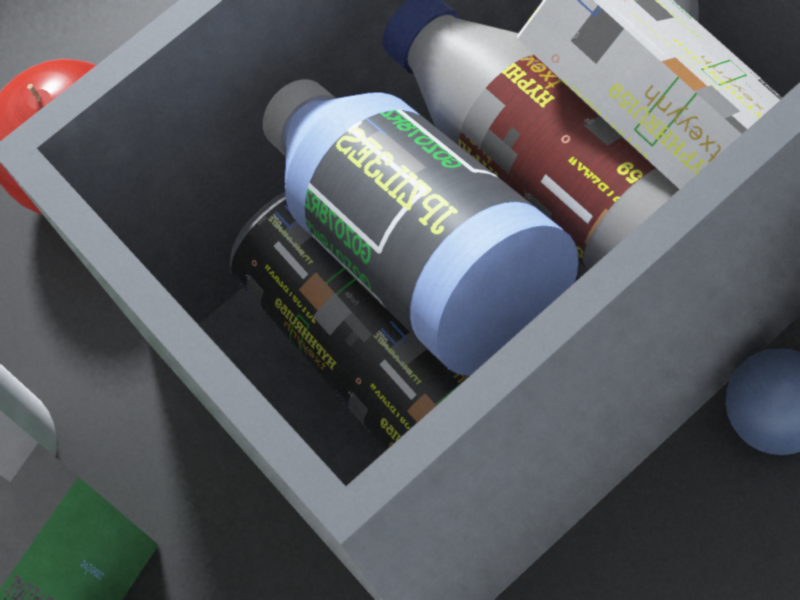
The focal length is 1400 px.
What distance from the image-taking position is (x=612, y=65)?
1.578 ft

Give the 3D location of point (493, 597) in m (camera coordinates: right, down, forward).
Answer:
(0.038, 0.121, 0.569)

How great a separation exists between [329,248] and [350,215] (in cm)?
2.4

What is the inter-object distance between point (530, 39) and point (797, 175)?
103 mm

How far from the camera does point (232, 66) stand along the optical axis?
1.775 feet

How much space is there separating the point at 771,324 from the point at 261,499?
229 millimetres

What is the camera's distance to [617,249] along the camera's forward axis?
0.44 metres

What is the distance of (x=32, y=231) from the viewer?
27.15 inches

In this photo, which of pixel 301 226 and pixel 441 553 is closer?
pixel 441 553

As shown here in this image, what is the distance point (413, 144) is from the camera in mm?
488

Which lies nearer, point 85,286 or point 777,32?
point 777,32

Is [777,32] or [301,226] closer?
[301,226]

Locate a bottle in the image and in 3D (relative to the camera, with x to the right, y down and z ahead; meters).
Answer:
(418, 221), at (0.006, -0.026, 0.465)

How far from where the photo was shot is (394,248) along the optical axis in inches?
18.46

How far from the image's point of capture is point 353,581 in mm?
585

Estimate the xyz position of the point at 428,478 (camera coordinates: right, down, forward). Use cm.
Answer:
(0.9, 5.5, 42.8)

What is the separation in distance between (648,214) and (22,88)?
31.1 centimetres

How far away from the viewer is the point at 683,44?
50.1 centimetres
